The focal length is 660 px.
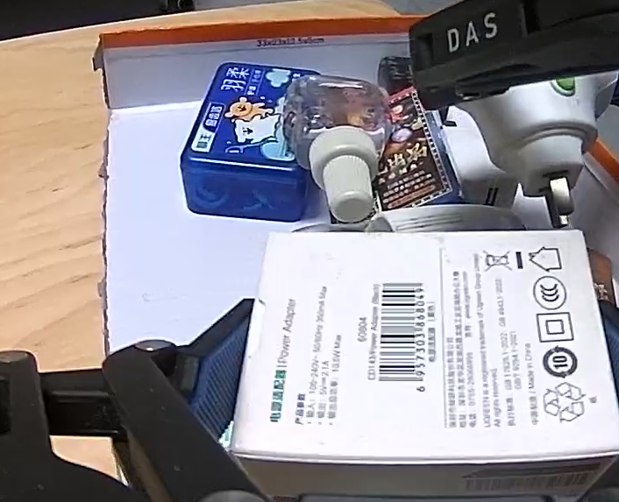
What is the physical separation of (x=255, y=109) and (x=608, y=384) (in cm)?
23.5

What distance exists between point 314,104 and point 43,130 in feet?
0.553

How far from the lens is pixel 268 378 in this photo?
5.44 inches

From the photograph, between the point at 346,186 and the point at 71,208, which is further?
the point at 71,208

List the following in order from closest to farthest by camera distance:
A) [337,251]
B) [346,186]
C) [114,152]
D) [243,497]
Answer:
[243,497], [337,251], [346,186], [114,152]

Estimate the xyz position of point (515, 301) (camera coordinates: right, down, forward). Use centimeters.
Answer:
(4.5, 1.2, 14.0)

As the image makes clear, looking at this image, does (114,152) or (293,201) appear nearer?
(293,201)

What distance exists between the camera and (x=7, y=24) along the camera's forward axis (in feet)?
4.308

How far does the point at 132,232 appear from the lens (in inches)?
11.74

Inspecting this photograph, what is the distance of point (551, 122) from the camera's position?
0.203 meters

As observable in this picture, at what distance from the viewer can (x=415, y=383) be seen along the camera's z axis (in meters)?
0.132

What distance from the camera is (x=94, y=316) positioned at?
26.1 centimetres

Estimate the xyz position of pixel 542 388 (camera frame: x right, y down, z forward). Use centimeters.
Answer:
(4.6, 2.9, 12.5)

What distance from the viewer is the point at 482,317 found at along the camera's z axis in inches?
5.49

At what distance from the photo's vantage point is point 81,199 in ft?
1.035

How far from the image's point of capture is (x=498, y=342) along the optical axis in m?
0.134

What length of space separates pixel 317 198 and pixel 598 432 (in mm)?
214

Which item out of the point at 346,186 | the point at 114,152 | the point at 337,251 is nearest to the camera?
the point at 337,251

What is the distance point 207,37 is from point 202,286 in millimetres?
157

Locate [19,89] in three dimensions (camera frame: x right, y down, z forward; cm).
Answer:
(-19.3, -9.7, 38.9)

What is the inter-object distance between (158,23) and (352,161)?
0.252m

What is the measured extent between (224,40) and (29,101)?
0.134m

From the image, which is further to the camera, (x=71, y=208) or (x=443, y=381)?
(x=71, y=208)
